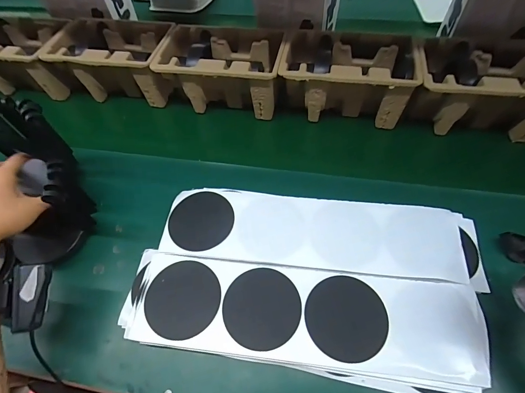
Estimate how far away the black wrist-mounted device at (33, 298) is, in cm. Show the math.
Endpoints: (33, 265), (29, 331)
Physical size ≈ 7.3 cm
Size in the image = √((33 - 29)² + (331 - 265)²) = 66 px
Focal length ≈ 300 px
Distance from the camera = focal length · physical size / size in the image = 300 · 7.3 / 66 = 33.2 cm
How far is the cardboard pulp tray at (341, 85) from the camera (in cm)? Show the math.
Endpoints: (278, 71), (422, 82)
Physical size ≈ 26.5 cm
Size in the image = √((422 - 278)² + (82 - 71)²) = 144 px
Distance from the camera = focal length · physical size / size in the image = 300 · 26.5 / 144 = 55.2 cm
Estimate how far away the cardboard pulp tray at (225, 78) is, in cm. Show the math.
Endpoints: (150, 65), (279, 65)
Physical size ≈ 25.4 cm
Size in the image = 279 - 150 = 129 px
Distance from the camera = focal length · physical size / size in the image = 300 · 25.4 / 129 = 59.1 cm
